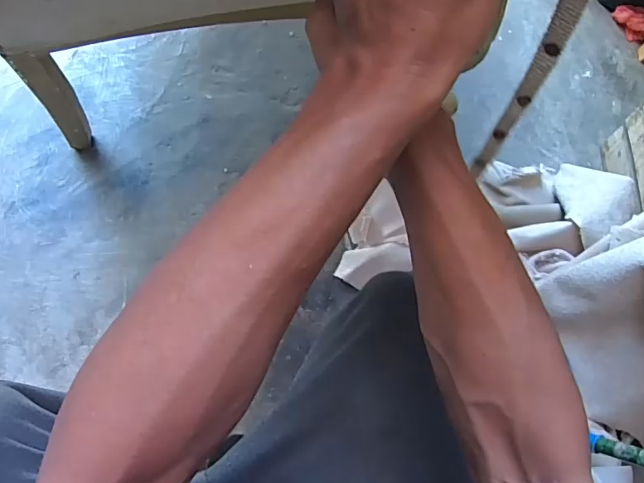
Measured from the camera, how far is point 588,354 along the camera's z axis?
2.036 feet

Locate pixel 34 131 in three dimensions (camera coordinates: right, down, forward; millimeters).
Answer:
(-524, -217, 823)

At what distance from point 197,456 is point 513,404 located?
0.173m

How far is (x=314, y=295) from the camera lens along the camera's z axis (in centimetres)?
76.2

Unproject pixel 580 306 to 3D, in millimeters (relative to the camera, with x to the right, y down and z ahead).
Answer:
(347, 77, 612)

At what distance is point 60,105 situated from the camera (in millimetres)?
675

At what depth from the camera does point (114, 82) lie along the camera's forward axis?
853mm

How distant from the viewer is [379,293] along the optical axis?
1.451ft

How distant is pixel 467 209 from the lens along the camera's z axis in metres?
0.277

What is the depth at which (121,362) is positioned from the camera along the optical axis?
0.615 ft

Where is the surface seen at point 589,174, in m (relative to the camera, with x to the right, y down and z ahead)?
(0.444, -0.116, 0.753)

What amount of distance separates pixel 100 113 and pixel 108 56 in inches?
5.25

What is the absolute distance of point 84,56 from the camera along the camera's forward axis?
2.872 feet

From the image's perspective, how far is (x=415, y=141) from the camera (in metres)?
0.275
